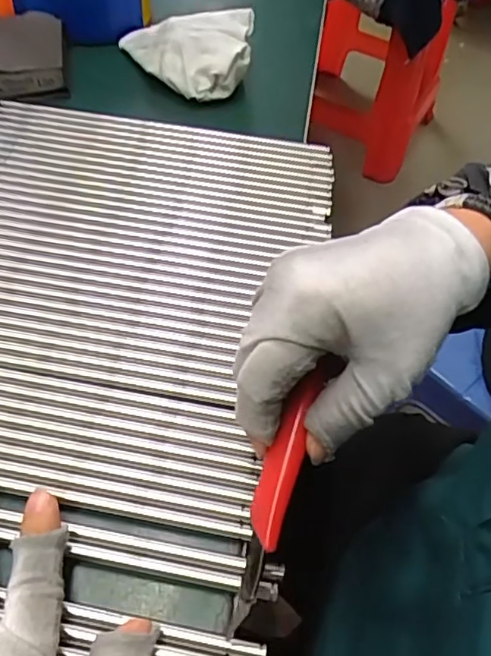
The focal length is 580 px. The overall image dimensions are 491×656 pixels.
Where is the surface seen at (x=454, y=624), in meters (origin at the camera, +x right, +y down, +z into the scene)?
(0.075, 0.107, 0.205)

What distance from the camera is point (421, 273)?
233mm

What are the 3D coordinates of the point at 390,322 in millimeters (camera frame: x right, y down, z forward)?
(56, -2, 227)

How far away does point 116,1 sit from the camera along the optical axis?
0.476 metres

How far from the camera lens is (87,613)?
0.233 m

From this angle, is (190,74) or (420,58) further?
(420,58)

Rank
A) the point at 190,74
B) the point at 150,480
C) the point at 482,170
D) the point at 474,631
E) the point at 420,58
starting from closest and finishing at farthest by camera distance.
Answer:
the point at 474,631 < the point at 482,170 < the point at 150,480 < the point at 190,74 < the point at 420,58

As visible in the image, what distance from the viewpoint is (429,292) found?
233 millimetres

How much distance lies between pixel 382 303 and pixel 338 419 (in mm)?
51

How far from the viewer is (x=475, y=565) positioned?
20.4cm

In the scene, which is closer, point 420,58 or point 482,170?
point 482,170

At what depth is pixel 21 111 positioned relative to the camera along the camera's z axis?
420mm

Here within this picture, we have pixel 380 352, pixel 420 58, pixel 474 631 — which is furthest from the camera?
pixel 420 58

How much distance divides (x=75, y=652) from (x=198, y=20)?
43.6cm

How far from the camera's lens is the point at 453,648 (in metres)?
0.199

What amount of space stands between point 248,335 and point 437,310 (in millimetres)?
77

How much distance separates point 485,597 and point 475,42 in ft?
7.035

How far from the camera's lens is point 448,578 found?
0.224 meters

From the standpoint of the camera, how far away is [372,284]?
0.749 feet

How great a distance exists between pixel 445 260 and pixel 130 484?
9.42 inches

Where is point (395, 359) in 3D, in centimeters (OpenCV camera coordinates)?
(5.9, 1.3, 23.0)

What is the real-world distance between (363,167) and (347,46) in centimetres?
46.3

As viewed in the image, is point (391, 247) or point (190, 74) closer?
point (391, 247)
